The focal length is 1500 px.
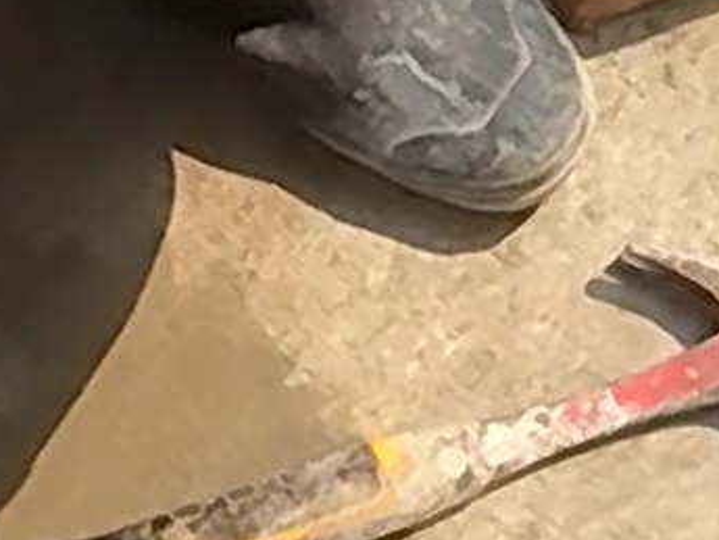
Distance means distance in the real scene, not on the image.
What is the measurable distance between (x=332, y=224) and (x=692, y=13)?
0.553ft

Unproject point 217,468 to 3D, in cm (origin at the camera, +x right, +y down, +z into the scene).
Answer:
(-5.1, 7.1, 53.8)

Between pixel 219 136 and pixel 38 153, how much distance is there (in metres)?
0.069

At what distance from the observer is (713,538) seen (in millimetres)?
535

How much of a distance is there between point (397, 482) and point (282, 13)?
6.62 inches

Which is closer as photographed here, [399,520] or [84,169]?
[399,520]

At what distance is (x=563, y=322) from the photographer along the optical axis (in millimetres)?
558

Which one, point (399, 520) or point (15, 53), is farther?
point (15, 53)

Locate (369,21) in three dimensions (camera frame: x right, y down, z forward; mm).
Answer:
(4, -87, 523)

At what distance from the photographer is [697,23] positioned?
1.937 ft

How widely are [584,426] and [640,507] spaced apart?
3.8cm

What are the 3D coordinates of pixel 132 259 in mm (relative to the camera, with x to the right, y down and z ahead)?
(-85, -4, 560)

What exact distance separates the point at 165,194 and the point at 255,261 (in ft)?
0.142

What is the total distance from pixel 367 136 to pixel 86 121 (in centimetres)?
11.4

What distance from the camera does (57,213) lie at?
0.563m

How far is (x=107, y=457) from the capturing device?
53.8cm

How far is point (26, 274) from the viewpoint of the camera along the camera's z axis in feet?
1.825

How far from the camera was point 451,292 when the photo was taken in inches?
22.05

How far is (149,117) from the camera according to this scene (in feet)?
1.877

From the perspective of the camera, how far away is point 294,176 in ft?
1.863
